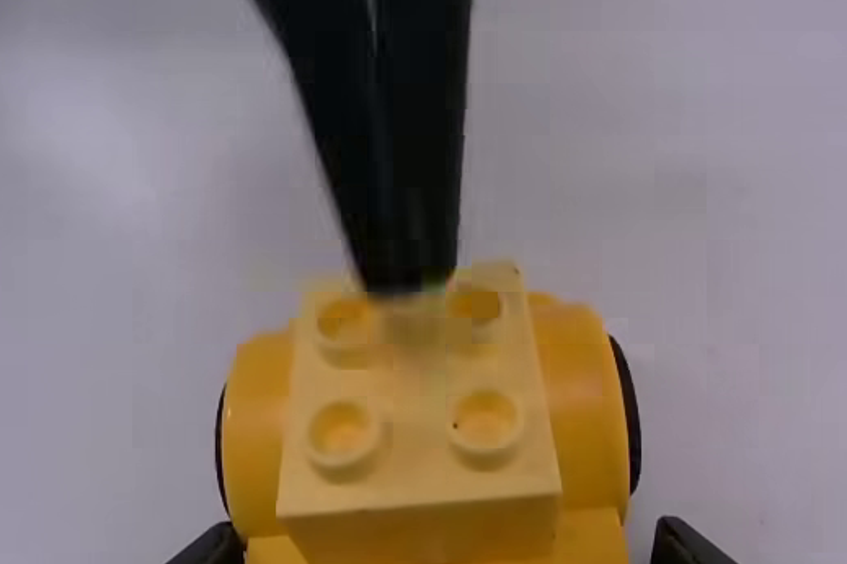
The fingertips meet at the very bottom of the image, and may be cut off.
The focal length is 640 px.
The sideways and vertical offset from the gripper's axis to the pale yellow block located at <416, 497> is 0.4 cm left and 2.4 cm up.
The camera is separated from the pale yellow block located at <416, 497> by 7.1 cm.
